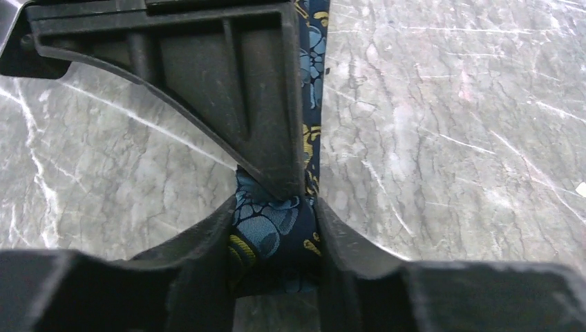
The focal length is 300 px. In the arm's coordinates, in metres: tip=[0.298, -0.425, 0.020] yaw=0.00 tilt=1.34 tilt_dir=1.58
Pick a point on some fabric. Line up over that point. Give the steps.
Fabric: at (273, 245)
Going straight down, the gripper lands at: (280, 202)
Offset right in the image ≈ -0.001 m
Offset up in the image ≈ -0.024 m
Image right, in the arm's axes = (cos(yaw), sin(yaw)) = (cos(0.00), sin(0.00)) = (1.000, 0.000)
Image up, in the arm's axes = (-sin(yaw), cos(yaw)) = (0.000, 1.000)
Move = offset right × image right + offset up × image up = -0.001 × (1.000, 0.000) + (-0.024) × (0.000, 1.000) = (-0.001, -0.024) m
Goal = tip + move = (0.298, -0.425) + (-0.001, -0.024) = (0.297, -0.449) m
Length of the move = √((-0.001)² + (-0.024)²) = 0.024 m
Lined up before the move (within 0.02 m)? 0.024 ≥ 0.02, so no
